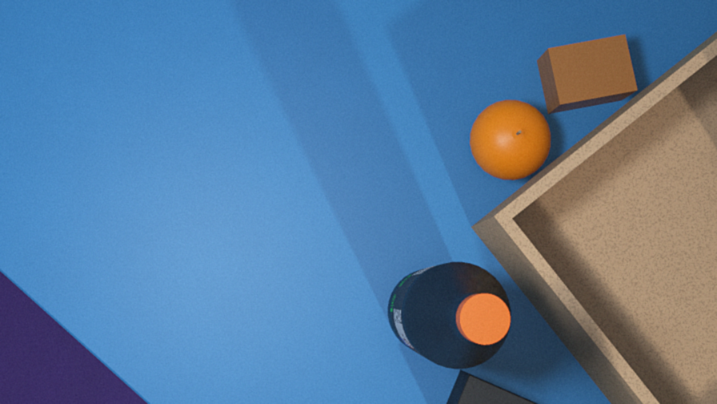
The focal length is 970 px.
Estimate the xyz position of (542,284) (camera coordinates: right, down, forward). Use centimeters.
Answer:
(14.8, 6.7, 78.0)

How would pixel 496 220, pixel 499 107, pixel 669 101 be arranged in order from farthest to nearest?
1. pixel 669 101
2. pixel 499 107
3. pixel 496 220

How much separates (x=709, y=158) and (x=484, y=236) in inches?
8.94

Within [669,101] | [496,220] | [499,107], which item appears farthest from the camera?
[669,101]

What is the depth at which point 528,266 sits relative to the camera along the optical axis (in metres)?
0.777

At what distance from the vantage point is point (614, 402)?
85.4cm

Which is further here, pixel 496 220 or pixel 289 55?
pixel 289 55

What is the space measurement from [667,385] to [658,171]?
19.5cm

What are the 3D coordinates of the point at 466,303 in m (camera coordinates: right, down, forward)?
(0.064, 0.060, 0.573)

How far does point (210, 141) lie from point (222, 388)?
0.222 metres

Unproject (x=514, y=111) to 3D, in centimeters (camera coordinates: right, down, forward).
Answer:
(13.4, -7.7, 83.0)

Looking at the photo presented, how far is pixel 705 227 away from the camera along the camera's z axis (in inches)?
34.87

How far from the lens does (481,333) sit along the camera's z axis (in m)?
0.572

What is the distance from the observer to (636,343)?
2.864 ft

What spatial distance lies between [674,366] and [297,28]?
18.18 inches

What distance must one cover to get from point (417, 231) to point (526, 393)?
17.6 cm

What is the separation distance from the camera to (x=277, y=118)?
0.884 metres

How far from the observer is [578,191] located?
0.884 metres

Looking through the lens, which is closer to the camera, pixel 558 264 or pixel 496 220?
pixel 496 220

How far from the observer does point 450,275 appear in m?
0.668

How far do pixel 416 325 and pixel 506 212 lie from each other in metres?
0.142

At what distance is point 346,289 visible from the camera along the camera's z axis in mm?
871
